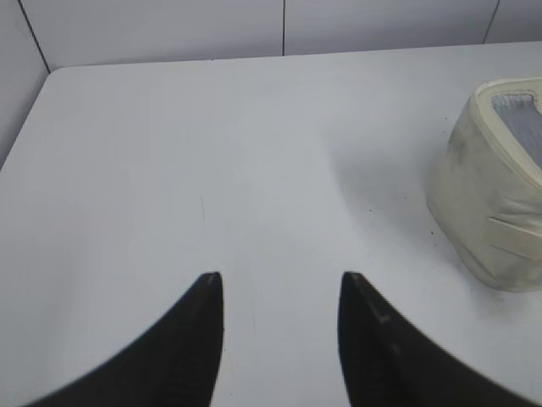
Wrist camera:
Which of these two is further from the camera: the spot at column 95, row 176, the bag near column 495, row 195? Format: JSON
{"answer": "spot at column 95, row 176"}

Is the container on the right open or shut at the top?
Open at the top

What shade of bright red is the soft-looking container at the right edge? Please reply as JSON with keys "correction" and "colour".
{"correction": "The container is not red.", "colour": "beige"}

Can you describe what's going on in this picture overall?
Two dark gripper fingers reach in from the bottom over a plain, pale surface with thin dark seams near the top. A beige, soft-looking container with a greyish interior sits at the right edge, partly out of frame. The rest of the surface is mostly empty.

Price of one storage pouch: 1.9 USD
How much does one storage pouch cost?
1.9 USD

